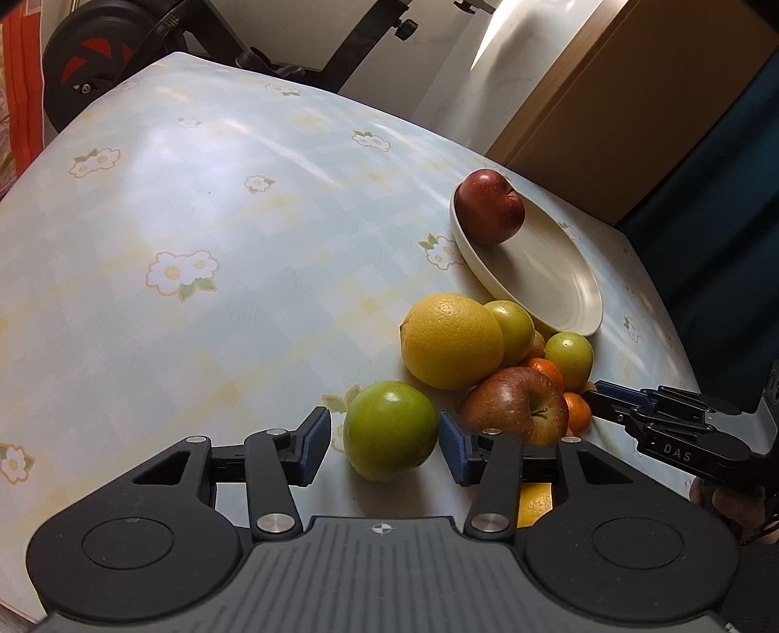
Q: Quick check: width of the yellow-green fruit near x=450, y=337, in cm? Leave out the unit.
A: 5.9
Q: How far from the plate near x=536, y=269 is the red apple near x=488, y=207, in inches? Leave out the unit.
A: 4.0
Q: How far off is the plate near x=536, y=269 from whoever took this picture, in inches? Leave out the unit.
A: 13.9
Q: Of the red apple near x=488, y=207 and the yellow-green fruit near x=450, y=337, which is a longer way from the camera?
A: red apple
